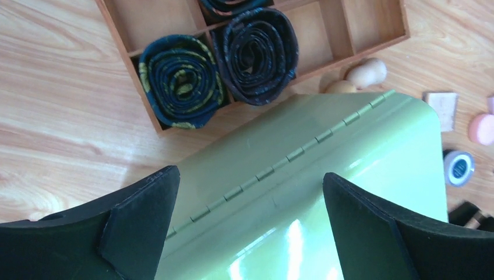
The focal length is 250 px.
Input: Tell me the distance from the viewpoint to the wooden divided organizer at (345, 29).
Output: 315 mm.
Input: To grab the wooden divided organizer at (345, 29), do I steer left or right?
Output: Right.
